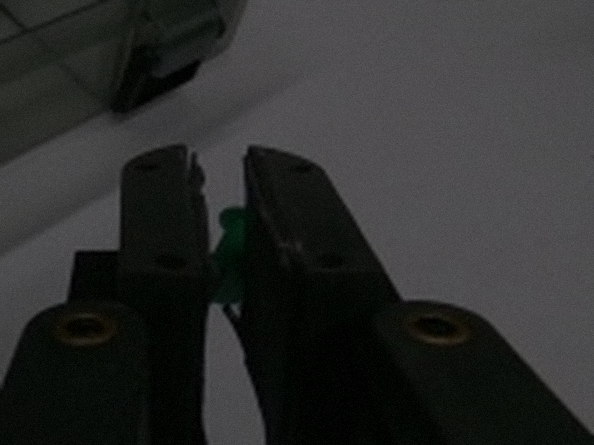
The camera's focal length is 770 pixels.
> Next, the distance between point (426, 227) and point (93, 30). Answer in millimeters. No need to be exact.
around 104 mm
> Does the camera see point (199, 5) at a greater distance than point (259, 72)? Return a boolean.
false
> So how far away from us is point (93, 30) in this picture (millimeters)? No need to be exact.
around 163 mm
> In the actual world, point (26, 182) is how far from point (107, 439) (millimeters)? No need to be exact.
around 131 mm
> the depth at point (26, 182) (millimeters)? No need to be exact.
around 177 mm
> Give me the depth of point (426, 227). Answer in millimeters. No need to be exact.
around 215 mm
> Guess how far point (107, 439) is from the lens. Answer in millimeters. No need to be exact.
around 59 mm
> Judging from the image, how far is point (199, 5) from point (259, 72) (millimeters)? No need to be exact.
around 47 mm
